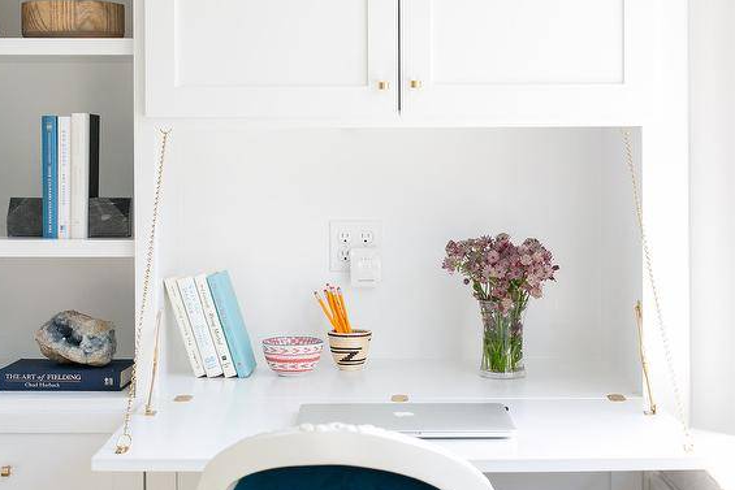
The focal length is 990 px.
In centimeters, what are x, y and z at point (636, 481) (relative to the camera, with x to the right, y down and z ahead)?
(53, 47, 197)

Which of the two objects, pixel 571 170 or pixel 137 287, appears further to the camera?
pixel 571 170

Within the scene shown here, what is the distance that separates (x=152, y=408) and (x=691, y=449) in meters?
0.94

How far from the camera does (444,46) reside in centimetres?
186

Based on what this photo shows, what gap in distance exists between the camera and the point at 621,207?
83.0 inches

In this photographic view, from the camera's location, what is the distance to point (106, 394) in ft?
6.33

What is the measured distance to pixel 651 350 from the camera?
193 cm

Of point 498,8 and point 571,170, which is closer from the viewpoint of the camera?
point 498,8

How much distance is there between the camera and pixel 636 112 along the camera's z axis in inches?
74.2

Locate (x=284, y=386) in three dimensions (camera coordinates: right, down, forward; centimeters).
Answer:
(-17, 29, 201)

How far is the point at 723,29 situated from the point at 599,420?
0.78 meters

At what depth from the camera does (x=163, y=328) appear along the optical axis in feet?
6.94

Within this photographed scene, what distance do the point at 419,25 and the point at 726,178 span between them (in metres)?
0.65

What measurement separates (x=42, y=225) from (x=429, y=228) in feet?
2.79

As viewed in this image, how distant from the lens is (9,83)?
220cm

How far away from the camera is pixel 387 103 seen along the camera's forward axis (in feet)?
6.13

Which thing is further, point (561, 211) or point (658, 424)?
point (561, 211)

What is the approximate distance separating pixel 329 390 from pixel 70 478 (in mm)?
526

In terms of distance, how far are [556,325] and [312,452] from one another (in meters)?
1.27

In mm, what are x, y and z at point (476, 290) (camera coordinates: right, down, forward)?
(229, 96, 2096)

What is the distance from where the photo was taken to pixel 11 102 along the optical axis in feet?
7.21
